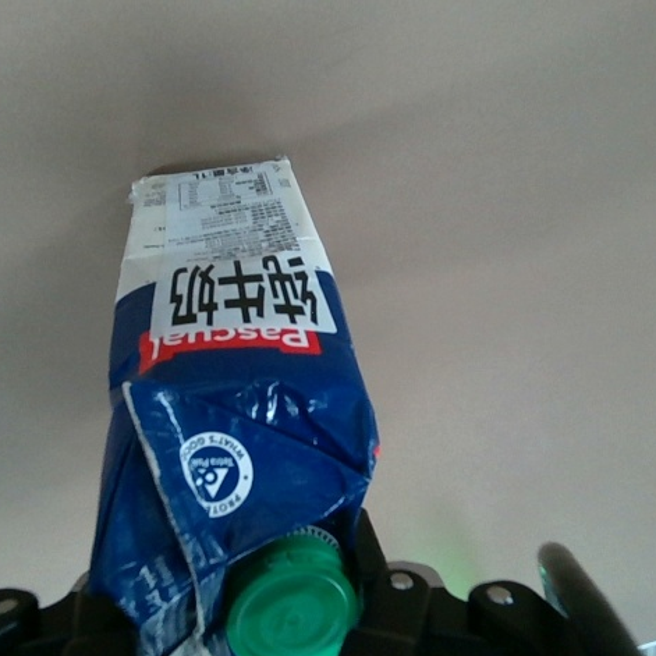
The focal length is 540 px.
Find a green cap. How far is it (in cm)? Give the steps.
Pixel: (290, 606)
Endpoints: (224, 598), (360, 598)
Span in the image = 360 - 224 = 136 px
Physical span ≈ 2.9 cm
Depth = focal length * physical span / span in the image = 540 * 2.9 / 136 = 11.5 cm
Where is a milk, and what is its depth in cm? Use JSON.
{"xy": [234, 446], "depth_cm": 11.1}
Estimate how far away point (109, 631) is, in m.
0.096
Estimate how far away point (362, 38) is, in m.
0.234
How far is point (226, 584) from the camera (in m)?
0.113
